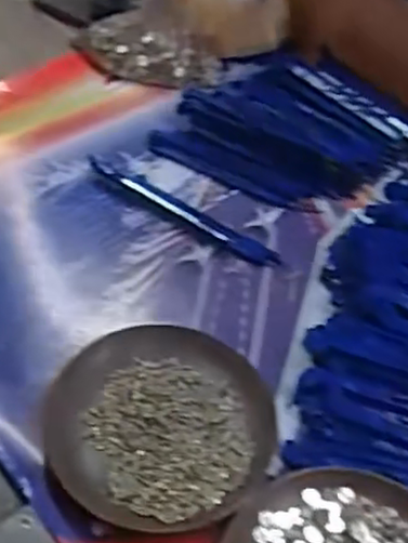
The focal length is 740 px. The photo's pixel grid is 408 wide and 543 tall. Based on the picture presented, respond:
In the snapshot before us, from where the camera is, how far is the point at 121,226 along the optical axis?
507 mm

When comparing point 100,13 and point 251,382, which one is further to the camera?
point 100,13

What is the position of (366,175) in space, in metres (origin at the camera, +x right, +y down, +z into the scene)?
(0.117, -0.069, 0.530)

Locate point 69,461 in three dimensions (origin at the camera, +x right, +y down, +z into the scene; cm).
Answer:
(-6.8, 9.5, 37.9)

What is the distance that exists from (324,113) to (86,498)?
0.331m

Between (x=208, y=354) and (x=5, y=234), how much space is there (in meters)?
0.167

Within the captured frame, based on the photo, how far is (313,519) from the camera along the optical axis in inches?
14.19

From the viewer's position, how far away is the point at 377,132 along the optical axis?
1.792ft

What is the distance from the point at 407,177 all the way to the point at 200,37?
224 millimetres

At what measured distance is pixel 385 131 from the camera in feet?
1.791

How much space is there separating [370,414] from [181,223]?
0.598ft

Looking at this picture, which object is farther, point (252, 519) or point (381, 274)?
point (381, 274)

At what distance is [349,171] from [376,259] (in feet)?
0.310

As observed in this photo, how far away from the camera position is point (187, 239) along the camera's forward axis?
19.47 inches

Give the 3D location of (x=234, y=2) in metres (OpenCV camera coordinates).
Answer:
(0.024, -0.214, 0.574)

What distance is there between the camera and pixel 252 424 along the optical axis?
40.2 centimetres

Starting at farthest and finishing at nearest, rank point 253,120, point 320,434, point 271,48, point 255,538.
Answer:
point 271,48
point 253,120
point 320,434
point 255,538

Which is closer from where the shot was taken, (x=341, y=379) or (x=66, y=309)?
(x=341, y=379)

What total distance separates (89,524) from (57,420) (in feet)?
0.190

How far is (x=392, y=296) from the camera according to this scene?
0.438m

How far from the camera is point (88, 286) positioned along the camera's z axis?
0.467 m

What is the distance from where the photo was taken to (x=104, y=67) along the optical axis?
2.034 feet

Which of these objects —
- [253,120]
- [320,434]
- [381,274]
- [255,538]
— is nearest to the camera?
[255,538]
